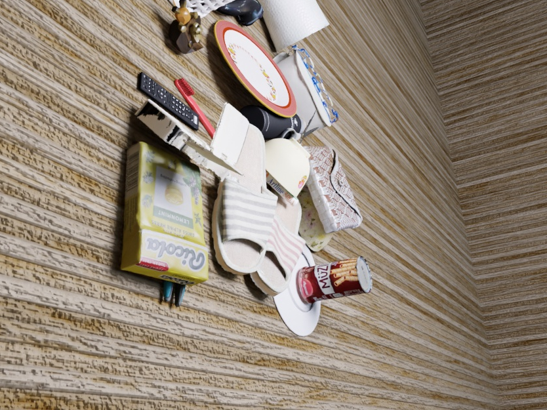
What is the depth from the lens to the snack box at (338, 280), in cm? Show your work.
Edge pixels: (296, 287), (370, 273)
Actual span across the view ≈ 14.1 cm
Span in pixels = √((370 - 296)² + (287 - 273)²) = 75 px
Focal length ≈ 600 px
Distance from the camera = focal length · actual span / span in pixels = 600 · 14.1 / 75 = 112.8 cm
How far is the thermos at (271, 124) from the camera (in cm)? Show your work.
Edge pixels: (240, 111), (301, 126)
Actual span across the view ≈ 12.5 cm
Span in pixels = √((301 - 240)² + (126 - 111)²) = 63 px
Distance from the camera = focal length · actual span / span in pixels = 600 · 12.5 / 63 = 119.0 cm
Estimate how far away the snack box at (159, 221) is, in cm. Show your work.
Edge pixels: (170, 153), (163, 280)
Actual span across the view ≈ 17.0 cm
Span in pixels = √((170 - 163)² + (280 - 153)²) = 127 px
Distance from the camera = focal length · actual span / span in pixels = 600 · 17.0 / 127 = 80.3 cm
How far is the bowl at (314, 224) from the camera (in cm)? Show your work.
Edge pixels: (298, 196), (325, 246)
Actual span across the view ≈ 11.9 cm
Span in pixels = √((325 - 298)² + (246 - 196)²) = 57 px
Distance from the camera = focal length · actual span / span in pixels = 600 · 11.9 / 57 = 125.3 cm
